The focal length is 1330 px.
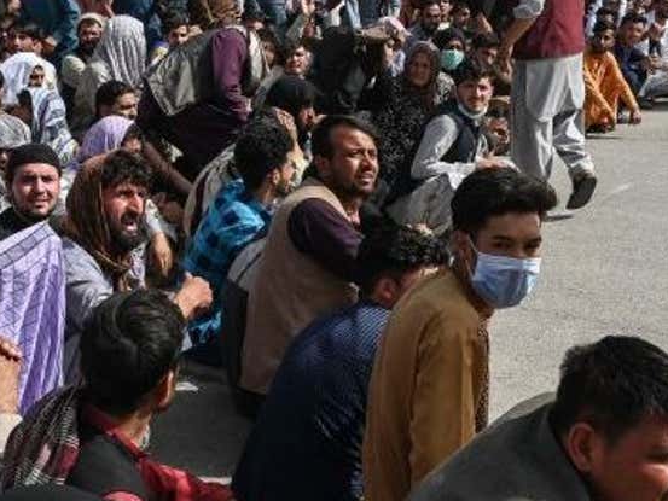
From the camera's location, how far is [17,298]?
15.3ft

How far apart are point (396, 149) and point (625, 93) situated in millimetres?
5834

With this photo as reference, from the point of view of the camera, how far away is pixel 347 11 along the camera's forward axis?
42.7 feet

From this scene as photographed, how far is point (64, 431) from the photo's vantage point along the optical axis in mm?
3227

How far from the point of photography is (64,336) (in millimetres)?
4927

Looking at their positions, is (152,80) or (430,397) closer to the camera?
(430,397)

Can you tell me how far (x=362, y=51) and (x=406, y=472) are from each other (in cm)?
527

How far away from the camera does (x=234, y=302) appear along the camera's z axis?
5384 mm

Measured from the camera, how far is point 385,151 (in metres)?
7.54

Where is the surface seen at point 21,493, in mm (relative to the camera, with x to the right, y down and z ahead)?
(-548, 425, 2306)

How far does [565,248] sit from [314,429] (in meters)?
4.43

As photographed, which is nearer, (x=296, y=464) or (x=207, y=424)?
(x=296, y=464)

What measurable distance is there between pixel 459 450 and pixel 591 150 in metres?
9.14

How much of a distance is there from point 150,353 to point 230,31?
4.89 metres

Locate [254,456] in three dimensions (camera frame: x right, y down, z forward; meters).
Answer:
(-0.26, 0.67, 4.30)

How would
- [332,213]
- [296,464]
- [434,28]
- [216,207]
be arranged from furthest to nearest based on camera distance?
[434,28], [216,207], [332,213], [296,464]

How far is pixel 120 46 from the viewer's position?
32.4ft

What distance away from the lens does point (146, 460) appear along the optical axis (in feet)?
11.1

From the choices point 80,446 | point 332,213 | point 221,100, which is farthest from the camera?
point 221,100

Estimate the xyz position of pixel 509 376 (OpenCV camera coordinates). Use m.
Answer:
(0.79, 0.57, 6.08)

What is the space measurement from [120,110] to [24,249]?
374 cm

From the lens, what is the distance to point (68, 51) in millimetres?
11329

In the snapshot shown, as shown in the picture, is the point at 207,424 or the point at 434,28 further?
the point at 434,28
